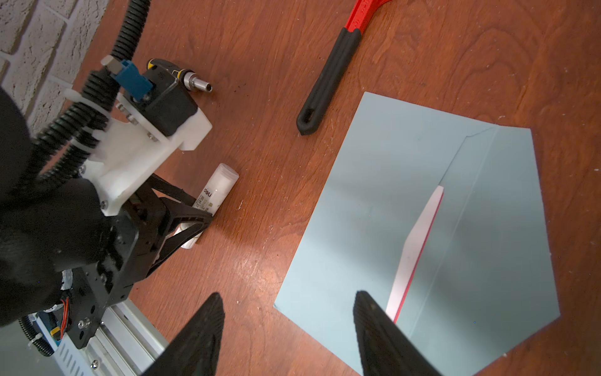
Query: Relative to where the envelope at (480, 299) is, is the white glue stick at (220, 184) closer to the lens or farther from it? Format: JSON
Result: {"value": "farther"}
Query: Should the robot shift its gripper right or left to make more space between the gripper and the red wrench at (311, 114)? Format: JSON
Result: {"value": "left"}
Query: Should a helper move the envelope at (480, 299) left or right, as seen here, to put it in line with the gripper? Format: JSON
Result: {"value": "left"}
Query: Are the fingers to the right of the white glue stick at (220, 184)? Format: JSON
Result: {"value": true}
